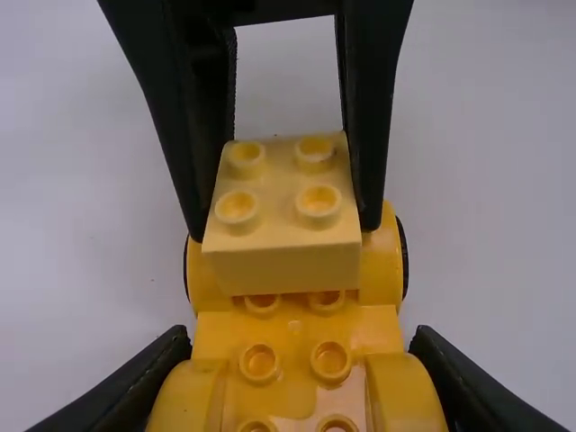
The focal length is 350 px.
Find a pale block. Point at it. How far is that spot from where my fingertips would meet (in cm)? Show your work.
Where the fingertips would meet: at (297, 346), depth ~ 9.5 cm
Pale block: at (283, 263), depth ~ 7.7 cm
Ahead = object depth - fingertip depth = 7.7 - 9.5 = -1.8 cm
Right of the fingertips ~ -0.3 cm
Down from the fingertips ~ -2.5 cm
Straight-line distance = sqrt(ahead**2 + right**2 + down**2) = sqrt((-1.8)**2 + (-0.3)**2 + (-2.5)**2) = 3.1 cm
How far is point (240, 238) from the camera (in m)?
0.076
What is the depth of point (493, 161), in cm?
14.8
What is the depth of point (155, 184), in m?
0.156
